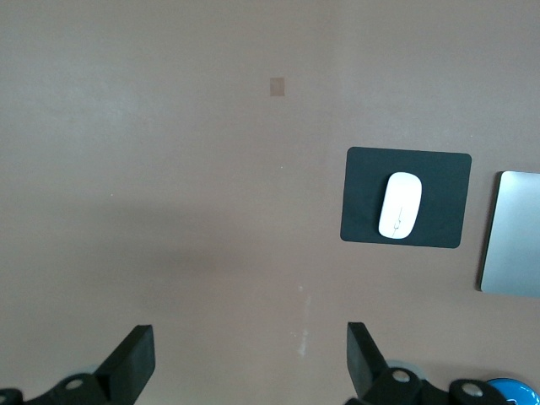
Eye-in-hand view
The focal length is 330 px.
Depth of the spot at [413, 178] from the viewer? I need it in inches. A rough figure will do. Digits only. 21
Judge whether the spot at [95, 136] lies more than 15 inches away from the camera. Yes.
Between the spot at [386, 331] and the spot at [451, 14], what's closest to the camera? spot at [451, 14]
Distance of the spot at [350, 301] from the lens? I need it in inches. A rough figure will do. Digits only. 23
Depth of the spot at [319, 13] from the viewer? I need it in inches. A rough figure will do. Digits only. 20
I'd like to know the distance between the spot at [413, 178] and the spot at [95, 136]. I need it in inches. A rough figure will do. Digits only. 21
Range to the spot at [522, 90]? I need it in inches. A rough figure will do. Digits only. 20
